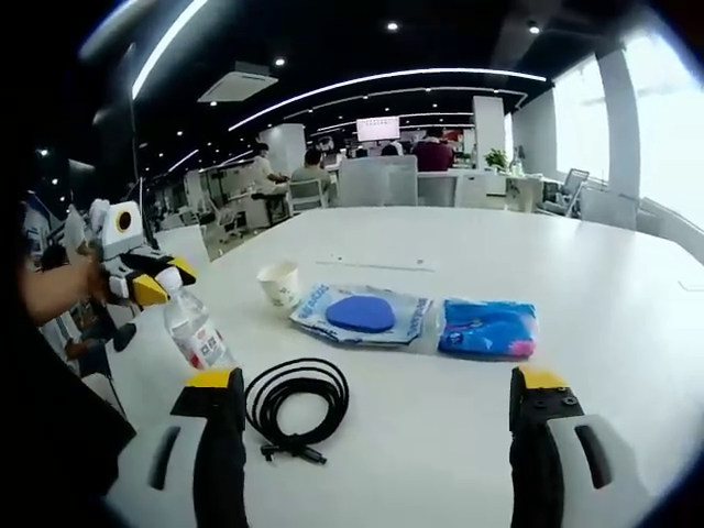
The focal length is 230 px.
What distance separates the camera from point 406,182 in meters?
1.163

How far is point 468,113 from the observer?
4.549m

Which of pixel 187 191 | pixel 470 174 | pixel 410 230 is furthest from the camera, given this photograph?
pixel 187 191

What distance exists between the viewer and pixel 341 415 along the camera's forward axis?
21.2cm

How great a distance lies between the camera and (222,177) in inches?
185.87

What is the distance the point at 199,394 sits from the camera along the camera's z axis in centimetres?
6.7

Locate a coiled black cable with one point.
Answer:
[295,402]

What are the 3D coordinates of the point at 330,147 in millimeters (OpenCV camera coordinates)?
(-647, -1937, 3338)

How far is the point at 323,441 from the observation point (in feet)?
0.625

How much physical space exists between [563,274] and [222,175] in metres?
6.500

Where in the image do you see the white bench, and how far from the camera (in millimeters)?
(461, 440), 174 millimeters

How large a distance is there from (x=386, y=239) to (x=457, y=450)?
602mm

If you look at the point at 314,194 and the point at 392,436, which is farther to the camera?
the point at 314,194

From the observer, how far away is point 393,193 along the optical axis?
47.21 inches

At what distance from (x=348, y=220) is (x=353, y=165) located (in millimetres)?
464

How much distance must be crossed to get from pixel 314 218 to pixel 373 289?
2.522ft

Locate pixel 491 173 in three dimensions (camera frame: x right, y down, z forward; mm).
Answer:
(1616, -1279, 2633)

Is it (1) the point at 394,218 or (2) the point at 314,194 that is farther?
(2) the point at 314,194

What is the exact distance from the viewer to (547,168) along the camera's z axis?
301.2 centimetres
